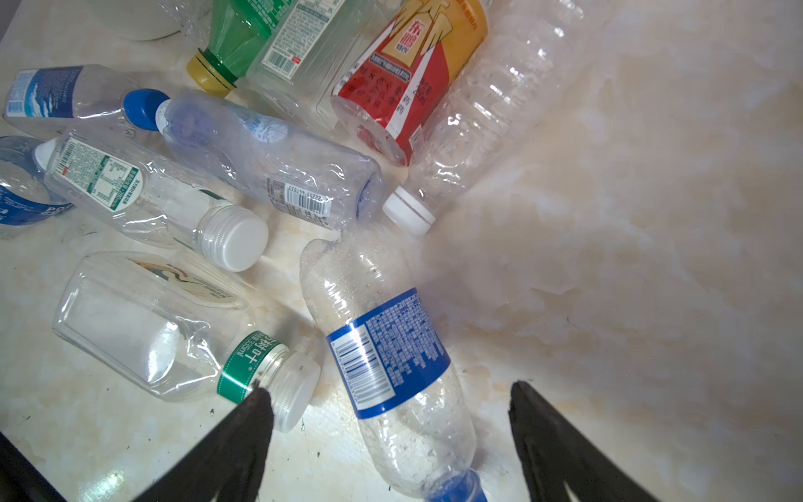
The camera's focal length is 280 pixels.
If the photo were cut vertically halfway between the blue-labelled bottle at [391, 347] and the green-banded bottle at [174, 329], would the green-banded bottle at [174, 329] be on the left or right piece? left
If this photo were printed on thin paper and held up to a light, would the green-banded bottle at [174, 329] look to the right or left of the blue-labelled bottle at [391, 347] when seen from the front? left
